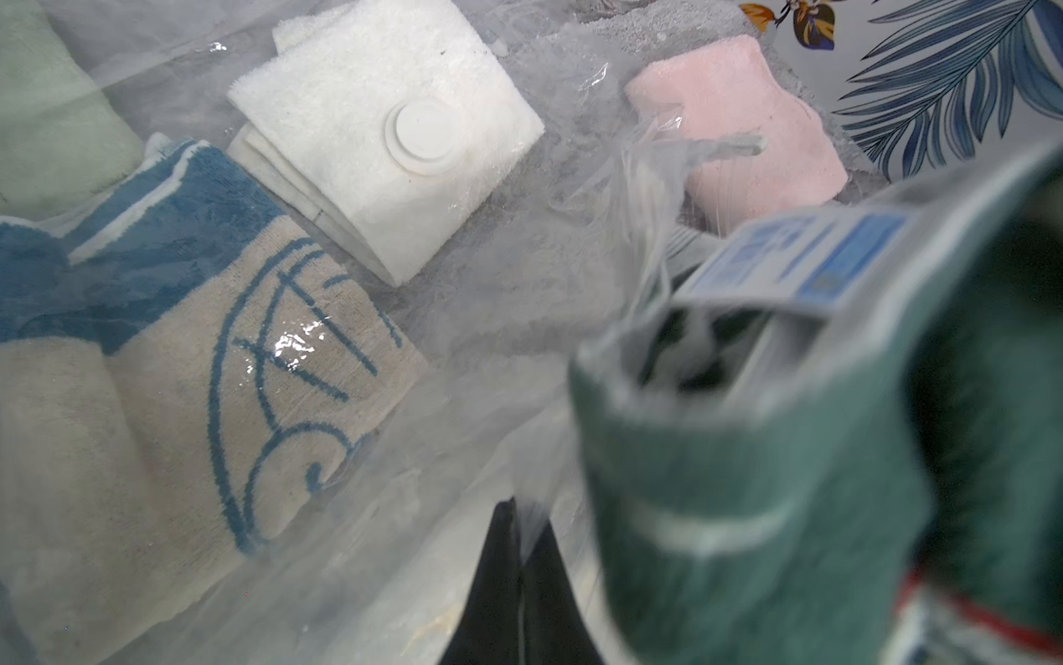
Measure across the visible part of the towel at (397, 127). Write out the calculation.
Actual size ≈ 18.5 cm
Edges: (280, 25), (482, 201)
Size in the image = √((482 − 280)² + (201 − 25)²) = 268 px
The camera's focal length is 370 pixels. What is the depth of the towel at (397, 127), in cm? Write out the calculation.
Depth = focal length × actual size / size in the image = 370 × 18.5 / 268 = 25.5 cm
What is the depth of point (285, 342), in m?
0.188
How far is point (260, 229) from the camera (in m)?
0.196
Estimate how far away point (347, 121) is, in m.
0.261
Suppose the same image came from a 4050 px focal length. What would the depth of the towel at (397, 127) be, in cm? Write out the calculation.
Depth = focal length × actual size / size in the image = 4050 × 18.5 / 268 = 279.6 cm
